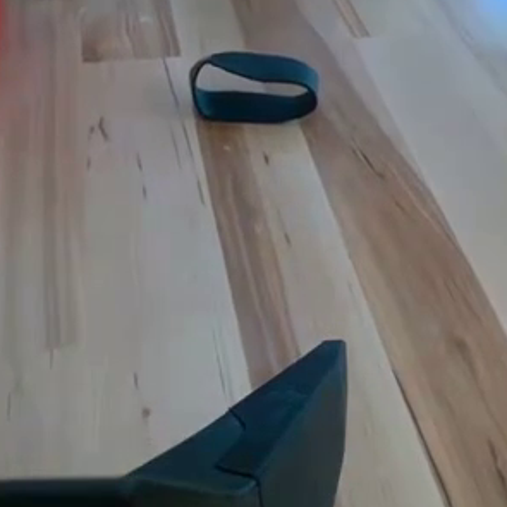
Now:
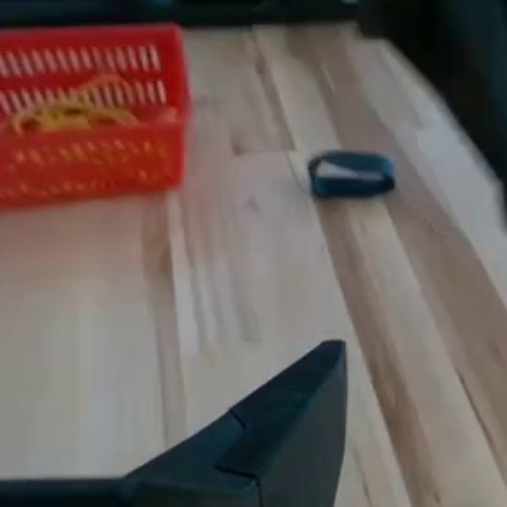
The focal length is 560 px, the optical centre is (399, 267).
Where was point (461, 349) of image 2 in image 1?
[407, 349]
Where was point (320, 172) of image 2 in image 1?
[205, 82]
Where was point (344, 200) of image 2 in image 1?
[242, 124]
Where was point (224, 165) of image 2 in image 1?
[67, 74]
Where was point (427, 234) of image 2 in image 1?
[363, 174]
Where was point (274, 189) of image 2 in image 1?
[138, 108]
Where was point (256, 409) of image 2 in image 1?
on the gripper
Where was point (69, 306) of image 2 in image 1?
out of view
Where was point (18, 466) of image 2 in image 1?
out of view
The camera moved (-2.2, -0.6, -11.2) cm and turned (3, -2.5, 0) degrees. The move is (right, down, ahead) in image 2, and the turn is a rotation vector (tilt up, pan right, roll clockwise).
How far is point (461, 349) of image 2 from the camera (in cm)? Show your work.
In image 1: (407, 349)
Lens distortion: small
With the camera's turn undone = (407, 349) rotated by (-3, 2.5, 0) degrees = (432, 379)
Parallax in y = 379 − 349 = 30 px
Pixels from centre = 379 − 267 = 112 px
Depth = (focal length × move down − pixels from centre × move ahead) / parallax = (560 × (-0.6) − 112 × (-11.2)) / 30 = (-336 − (-1254.4)) / 30 = 918.4 / 30 = 30.6 cm
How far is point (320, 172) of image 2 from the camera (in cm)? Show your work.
In image 1: (205, 82)
Lens distortion: small
With the camera's turn undone = (205, 82) rotated by (-3, 2.5, 0) degrees = (235, 116)
Parallax in x = 235 − 320 = -85 px
Pixels from centre = 235 − 399 = -164 px
Depth = (focal length × move right − pixels from centre × move ahead) / parallax = (560 × (-2.2) − (-164) × (-11.2)) / (-85) = (-1232 − 1836.8) / (-85) = -3068.8 / (-85) = 36.1 cm
